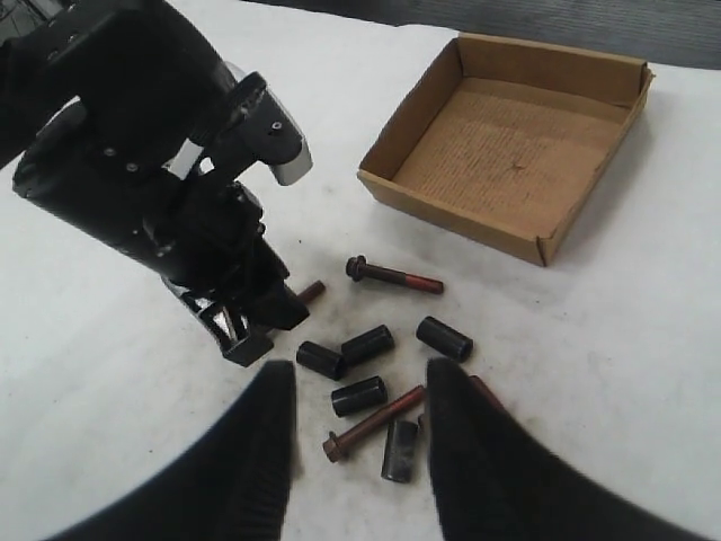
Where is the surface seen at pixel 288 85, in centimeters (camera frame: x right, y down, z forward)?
(-7.5, -16.5, 57.2)

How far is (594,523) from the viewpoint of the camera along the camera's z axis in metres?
0.063

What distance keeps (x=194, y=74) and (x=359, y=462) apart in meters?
0.250

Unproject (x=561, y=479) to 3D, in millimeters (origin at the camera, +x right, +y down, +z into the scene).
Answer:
(26, 31, 74)

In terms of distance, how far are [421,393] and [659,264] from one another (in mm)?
169

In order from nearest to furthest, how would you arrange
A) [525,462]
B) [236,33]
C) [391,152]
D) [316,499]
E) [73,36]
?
1. [525,462]
2. [73,36]
3. [316,499]
4. [391,152]
5. [236,33]

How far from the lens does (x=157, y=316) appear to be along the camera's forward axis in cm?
47.9

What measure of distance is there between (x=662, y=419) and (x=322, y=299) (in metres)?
0.235

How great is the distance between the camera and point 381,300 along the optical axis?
40.6 cm

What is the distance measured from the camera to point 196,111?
0.265 metres

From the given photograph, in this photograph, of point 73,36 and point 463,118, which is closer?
point 73,36

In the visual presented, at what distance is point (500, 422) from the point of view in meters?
0.090

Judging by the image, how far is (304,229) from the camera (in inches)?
18.42

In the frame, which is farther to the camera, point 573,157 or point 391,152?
point 391,152

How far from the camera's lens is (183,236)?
29.2 cm

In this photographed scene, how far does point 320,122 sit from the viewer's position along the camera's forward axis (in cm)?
52.6

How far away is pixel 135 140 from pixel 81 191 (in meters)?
0.034

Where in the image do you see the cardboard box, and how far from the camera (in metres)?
[451,207], 0.380 metres
